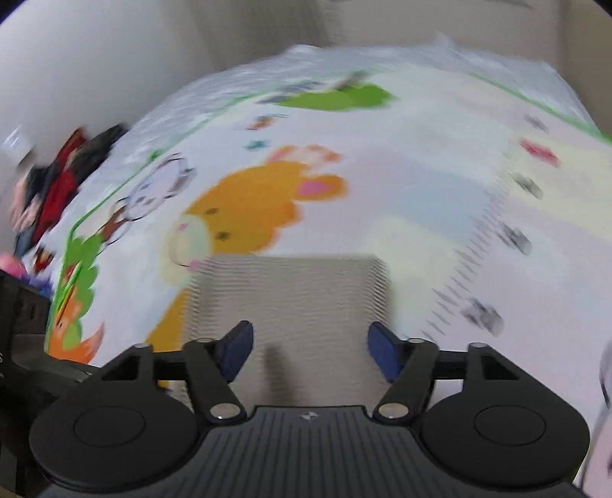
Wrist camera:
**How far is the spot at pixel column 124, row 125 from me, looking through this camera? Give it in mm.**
1213mm.

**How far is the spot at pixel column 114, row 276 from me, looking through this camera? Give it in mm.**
380mm.

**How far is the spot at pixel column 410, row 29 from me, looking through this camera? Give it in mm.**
1241mm.

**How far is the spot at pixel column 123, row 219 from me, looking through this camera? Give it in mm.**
480mm.

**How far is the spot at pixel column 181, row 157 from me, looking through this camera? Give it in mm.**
560mm.

